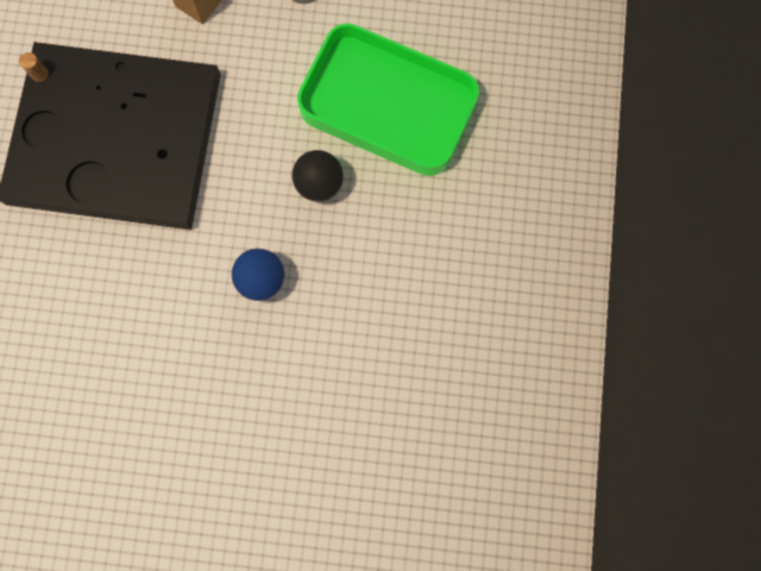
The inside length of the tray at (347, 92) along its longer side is 17.8 cm.
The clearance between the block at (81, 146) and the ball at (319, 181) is 10.5 cm.
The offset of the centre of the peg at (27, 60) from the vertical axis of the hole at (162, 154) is 17.3 cm.
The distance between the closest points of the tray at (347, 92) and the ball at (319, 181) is 3.0 cm.
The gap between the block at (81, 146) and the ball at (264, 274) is 7.0 cm.
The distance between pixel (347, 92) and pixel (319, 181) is 13.6 cm.
